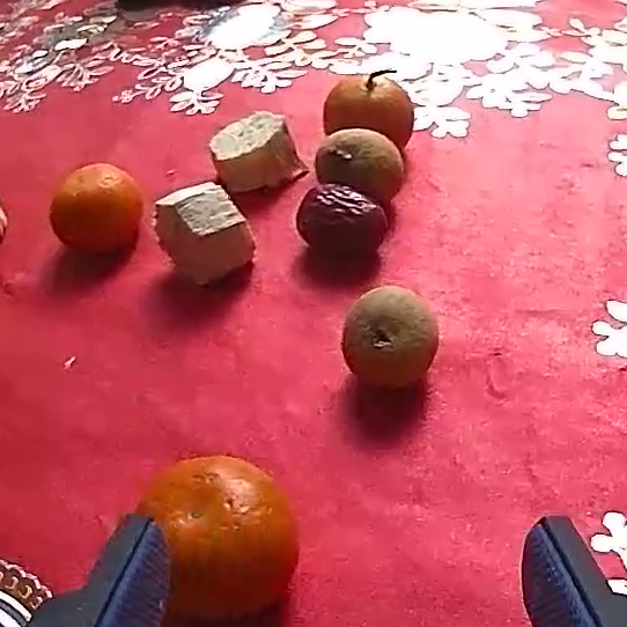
Q1. So to get the tangerine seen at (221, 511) to the chunk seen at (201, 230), are we moving it closer to the camera or farther from the camera?
A1. Farther.

Q2. Quick check: is the chunk narrow enough for fingers that open to 1.2 centimeters?
A2. No.

Q3. Down or up: in the picture, where is the tangerine compared with the chunk?
A3. Down.

Q4. Which way must the chunk move to be centred horizontally in the photo, right or left?
A4. Right.

